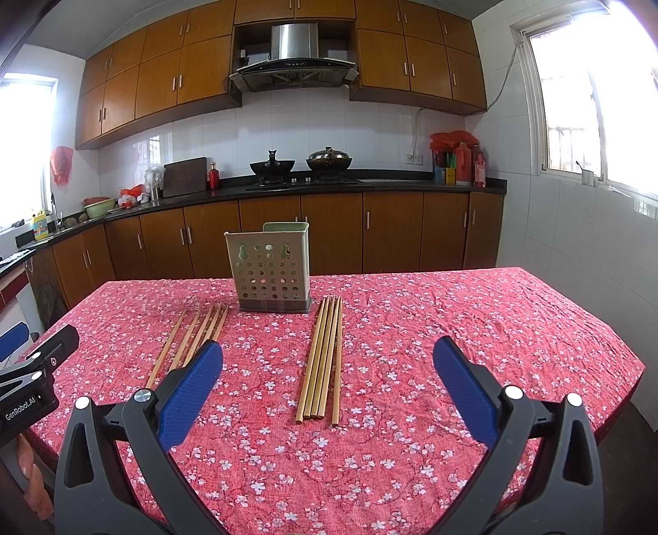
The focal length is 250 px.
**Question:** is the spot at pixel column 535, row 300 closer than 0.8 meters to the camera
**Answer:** yes

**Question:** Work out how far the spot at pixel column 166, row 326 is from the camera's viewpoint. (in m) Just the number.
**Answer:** 0.362

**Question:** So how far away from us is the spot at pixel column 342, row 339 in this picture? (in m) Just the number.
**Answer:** 0.348

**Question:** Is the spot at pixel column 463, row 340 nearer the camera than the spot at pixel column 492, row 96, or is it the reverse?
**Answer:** spot at pixel column 463, row 340

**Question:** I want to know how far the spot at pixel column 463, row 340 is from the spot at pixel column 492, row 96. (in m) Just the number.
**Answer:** 2.118

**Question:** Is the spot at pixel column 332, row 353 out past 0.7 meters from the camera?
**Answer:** no

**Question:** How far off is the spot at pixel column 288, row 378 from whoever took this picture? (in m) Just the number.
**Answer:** 0.275

